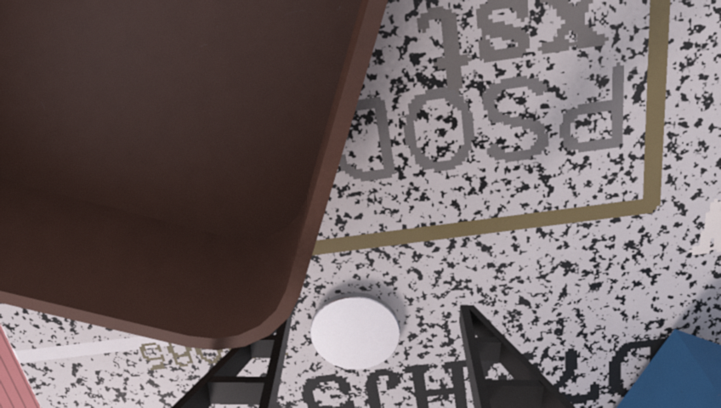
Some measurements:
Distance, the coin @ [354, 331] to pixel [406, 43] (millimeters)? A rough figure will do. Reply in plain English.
They're about 66 mm apart.
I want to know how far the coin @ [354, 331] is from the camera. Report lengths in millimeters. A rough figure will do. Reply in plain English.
Roughly 151 mm from the viewpoint.
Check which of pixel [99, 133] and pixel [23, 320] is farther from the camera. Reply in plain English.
Pixel [23, 320], by depth.
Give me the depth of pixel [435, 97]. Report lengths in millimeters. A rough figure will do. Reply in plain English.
About 128 mm.
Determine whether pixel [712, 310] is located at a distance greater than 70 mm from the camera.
Yes
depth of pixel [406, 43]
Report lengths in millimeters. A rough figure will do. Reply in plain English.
It's about 124 mm away.
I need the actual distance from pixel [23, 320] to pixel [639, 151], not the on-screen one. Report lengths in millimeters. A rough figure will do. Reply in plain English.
The distance is about 142 mm.
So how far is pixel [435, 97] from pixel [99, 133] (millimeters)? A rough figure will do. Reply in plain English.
~66 mm
